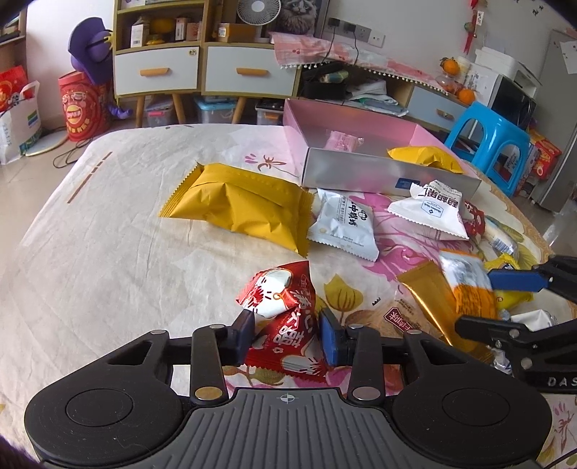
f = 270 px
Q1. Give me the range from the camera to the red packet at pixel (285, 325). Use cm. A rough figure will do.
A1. 13 cm from the camera.

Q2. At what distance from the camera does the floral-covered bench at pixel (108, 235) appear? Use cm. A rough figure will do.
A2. The camera is 20 cm from the floral-covered bench at pixel (108, 235).

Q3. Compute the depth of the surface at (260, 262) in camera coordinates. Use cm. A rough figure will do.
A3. 20 cm.

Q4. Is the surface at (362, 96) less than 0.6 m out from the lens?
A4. No

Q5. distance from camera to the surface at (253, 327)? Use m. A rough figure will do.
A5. Somewhere near 0.13 m.

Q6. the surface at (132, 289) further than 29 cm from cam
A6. No

